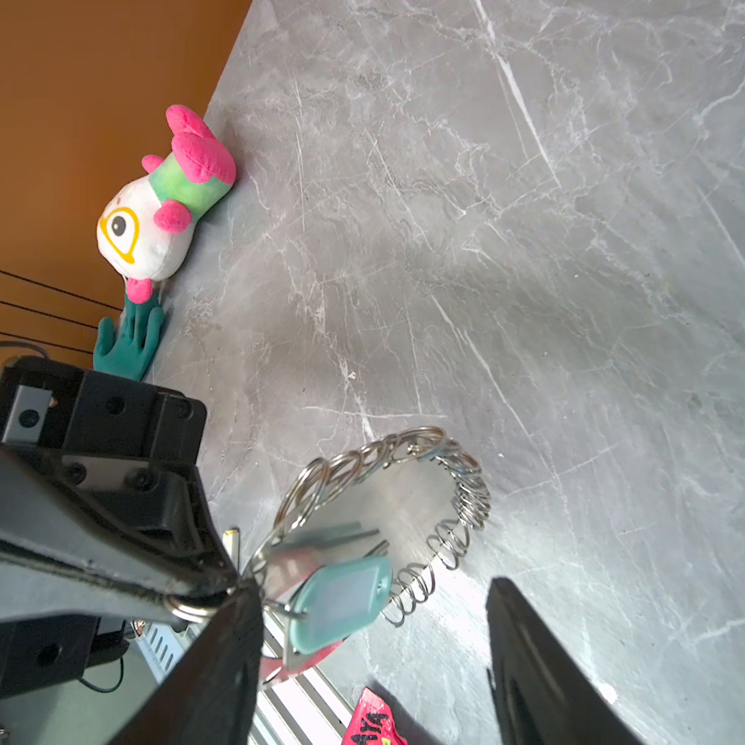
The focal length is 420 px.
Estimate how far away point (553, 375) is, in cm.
27.3
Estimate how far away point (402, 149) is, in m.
0.376
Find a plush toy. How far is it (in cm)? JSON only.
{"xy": [149, 218], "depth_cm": 45.5}
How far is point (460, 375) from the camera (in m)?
0.306
